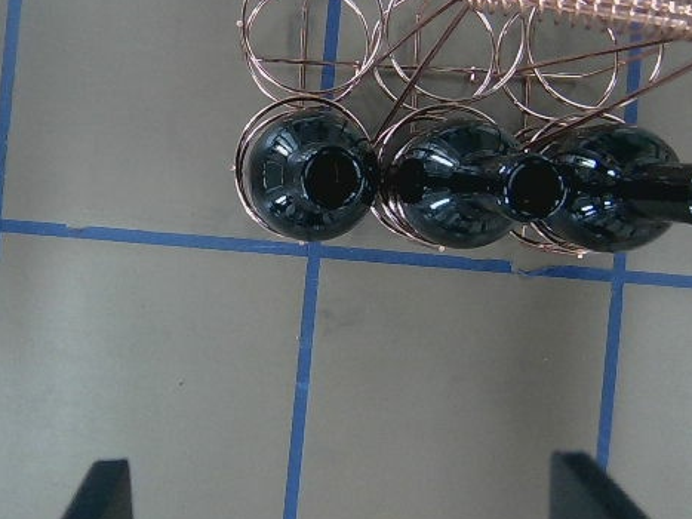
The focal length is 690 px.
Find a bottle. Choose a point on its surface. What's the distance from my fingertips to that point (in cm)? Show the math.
Where the fingertips would meet: at (336, 471), depth ≈ 16.0 cm
Bottle: at (631, 187), depth ≈ 33.6 cm
Ahead = object depth - fingertip depth = 33.6 - 16.0 = 17.6 cm
Right of the fingertips ≈ 15.7 cm
Down from the fingertips ≈ -7.3 cm
Total distance = √(ahead² + right² + down²) = √(17.6² + 15.7² + (-7.3)²) = 24.7 cm
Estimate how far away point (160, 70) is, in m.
0.521
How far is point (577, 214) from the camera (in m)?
0.370
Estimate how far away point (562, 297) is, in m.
0.532
